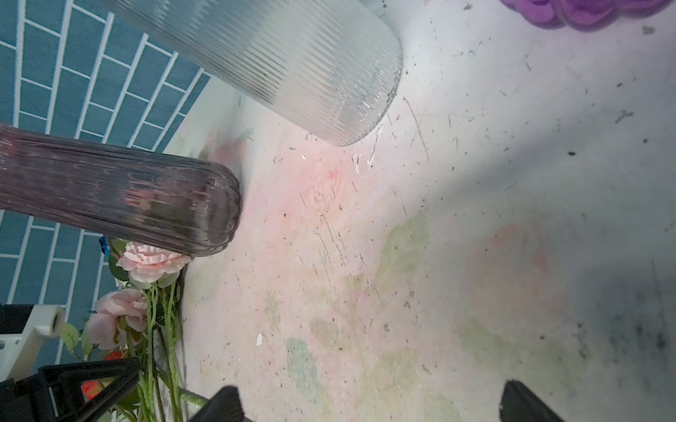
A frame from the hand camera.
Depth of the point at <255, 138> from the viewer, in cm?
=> 35.5
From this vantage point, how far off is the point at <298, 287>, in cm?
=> 24.7
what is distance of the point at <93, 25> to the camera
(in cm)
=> 48.2
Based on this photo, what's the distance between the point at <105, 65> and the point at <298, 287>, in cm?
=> 53.3
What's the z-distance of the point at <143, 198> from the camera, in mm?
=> 309
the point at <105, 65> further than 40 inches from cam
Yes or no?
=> No.
